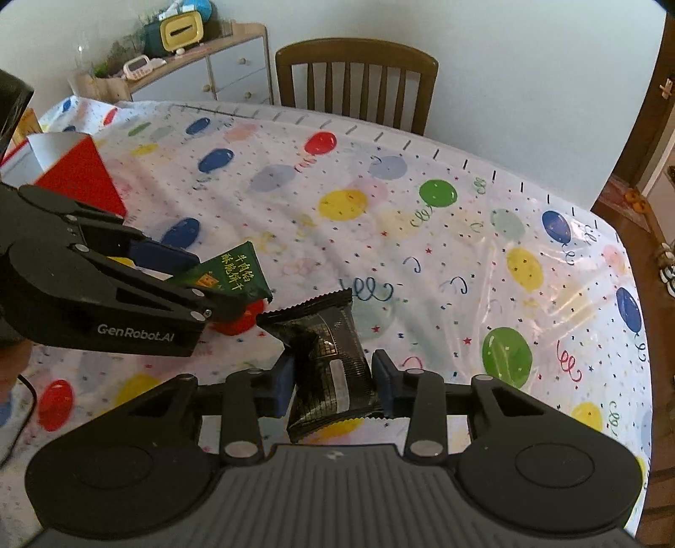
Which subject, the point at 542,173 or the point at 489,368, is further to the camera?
the point at 542,173

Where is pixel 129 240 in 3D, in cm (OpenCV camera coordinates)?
(-12.6, -2.5, 16.4)

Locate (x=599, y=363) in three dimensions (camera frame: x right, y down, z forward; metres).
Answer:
(0.224, 0.070, 0.189)

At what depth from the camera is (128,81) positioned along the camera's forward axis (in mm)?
552

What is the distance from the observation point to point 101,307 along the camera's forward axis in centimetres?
8.1

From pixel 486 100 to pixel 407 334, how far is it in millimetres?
915

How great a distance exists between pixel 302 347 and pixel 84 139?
28.2 centimetres

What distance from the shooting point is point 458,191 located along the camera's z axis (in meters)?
0.309

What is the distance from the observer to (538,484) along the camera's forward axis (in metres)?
0.039

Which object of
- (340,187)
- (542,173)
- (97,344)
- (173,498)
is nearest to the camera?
(173,498)

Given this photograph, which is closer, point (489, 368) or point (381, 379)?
point (381, 379)

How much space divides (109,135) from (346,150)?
467 mm

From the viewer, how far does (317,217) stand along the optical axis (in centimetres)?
28.1

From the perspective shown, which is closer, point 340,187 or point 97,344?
point 97,344

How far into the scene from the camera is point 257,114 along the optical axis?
0.416 meters

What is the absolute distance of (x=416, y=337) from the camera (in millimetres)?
212

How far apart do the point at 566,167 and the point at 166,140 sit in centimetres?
110.4

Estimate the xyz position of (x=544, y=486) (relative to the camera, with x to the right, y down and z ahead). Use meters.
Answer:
(0.038, 0.037, 0.038)

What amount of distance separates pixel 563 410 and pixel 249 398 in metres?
0.222

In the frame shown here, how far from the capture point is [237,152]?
1.161 feet

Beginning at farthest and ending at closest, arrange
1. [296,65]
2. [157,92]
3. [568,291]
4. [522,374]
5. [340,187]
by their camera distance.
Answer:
[296,65]
[157,92]
[340,187]
[568,291]
[522,374]

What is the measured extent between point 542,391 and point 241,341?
221 millimetres

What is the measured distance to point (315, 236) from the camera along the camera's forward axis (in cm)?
26.6
